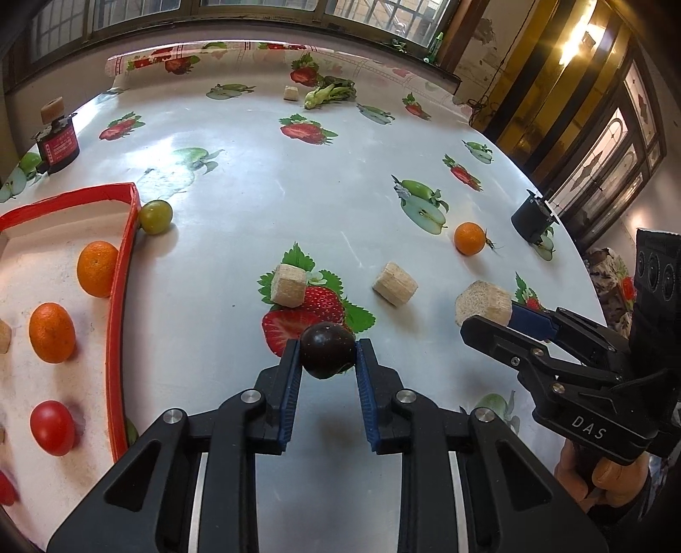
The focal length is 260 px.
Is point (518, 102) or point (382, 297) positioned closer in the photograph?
point (382, 297)

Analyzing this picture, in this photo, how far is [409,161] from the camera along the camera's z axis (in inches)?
12.96

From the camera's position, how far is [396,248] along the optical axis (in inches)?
8.78

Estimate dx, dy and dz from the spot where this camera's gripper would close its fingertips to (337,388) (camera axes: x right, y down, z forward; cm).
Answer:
(0.7, 3.1, 1.6)

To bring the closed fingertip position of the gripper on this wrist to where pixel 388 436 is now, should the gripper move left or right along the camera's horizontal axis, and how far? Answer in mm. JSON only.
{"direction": "right", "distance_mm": 18}

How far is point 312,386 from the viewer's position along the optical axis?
14.4 centimetres

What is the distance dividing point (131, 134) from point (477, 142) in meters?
0.688

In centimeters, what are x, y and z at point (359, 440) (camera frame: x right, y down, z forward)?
(1.9, 9.4, 13.2)

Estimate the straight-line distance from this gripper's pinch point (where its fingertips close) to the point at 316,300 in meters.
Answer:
0.050

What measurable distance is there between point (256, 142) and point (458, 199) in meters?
0.267

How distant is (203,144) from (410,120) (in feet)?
1.354

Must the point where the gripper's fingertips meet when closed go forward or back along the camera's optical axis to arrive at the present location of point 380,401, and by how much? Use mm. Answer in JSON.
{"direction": "back", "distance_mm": 52}

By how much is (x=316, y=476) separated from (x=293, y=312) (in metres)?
0.103

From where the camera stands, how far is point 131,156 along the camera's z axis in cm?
20.6

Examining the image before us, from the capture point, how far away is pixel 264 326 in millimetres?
156

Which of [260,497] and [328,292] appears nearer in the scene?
[260,497]

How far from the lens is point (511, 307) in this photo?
13.6cm

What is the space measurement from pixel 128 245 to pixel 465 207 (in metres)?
0.367

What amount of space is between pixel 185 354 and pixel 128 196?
132 mm

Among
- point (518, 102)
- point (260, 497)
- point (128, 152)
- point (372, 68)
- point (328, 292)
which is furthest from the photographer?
point (518, 102)

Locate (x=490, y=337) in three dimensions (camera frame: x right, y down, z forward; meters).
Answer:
(0.091, 0.033, 0.122)

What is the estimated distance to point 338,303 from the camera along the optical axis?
179 millimetres

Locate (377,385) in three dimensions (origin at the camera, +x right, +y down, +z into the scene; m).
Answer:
(0.018, 0.038, 0.087)

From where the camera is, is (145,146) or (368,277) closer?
(368,277)

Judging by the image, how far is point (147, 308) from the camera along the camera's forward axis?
0.138 m

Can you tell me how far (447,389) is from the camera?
0.536ft

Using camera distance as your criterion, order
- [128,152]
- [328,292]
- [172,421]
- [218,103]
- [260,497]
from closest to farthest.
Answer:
[172,421], [260,497], [328,292], [128,152], [218,103]
